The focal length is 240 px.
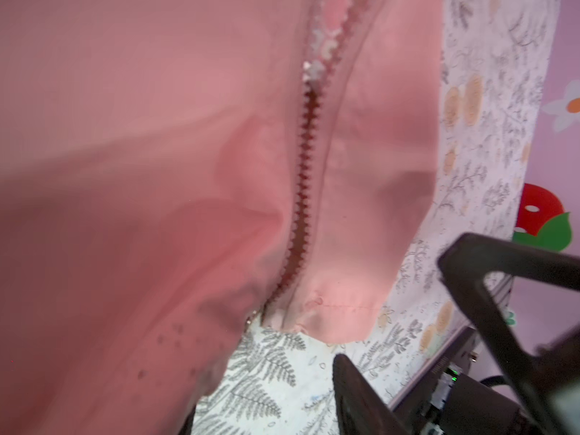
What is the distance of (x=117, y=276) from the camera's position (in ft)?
0.233

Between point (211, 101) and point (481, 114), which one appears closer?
point (211, 101)

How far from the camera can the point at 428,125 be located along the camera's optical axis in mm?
105

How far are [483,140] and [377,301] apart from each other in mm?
221

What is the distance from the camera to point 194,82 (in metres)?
0.066

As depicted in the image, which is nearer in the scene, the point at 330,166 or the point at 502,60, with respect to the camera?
the point at 330,166

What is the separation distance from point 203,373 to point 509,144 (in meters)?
0.398

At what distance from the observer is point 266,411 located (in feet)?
0.412

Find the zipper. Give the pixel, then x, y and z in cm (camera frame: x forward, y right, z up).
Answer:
[305, 196], at (9.6, 0.5, 0.7)

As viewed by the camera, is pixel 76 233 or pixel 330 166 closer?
pixel 76 233

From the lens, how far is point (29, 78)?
0.047 m

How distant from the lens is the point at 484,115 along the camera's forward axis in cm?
25.2

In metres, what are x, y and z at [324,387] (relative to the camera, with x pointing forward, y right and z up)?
(0.156, 0.022, -0.104)

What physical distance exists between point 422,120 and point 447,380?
0.285 meters

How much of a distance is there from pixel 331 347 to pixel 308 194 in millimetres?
104

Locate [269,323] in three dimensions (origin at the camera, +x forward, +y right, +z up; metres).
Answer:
(0.113, -0.010, -0.047)

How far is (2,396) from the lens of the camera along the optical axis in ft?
0.189

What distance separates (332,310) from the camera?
0.120 m
